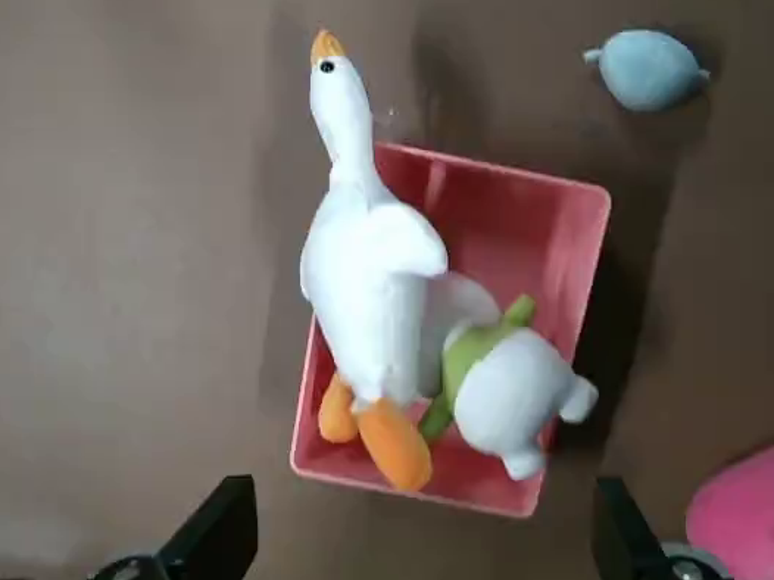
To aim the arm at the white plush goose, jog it 0.06 metres left and 0.04 metres up.
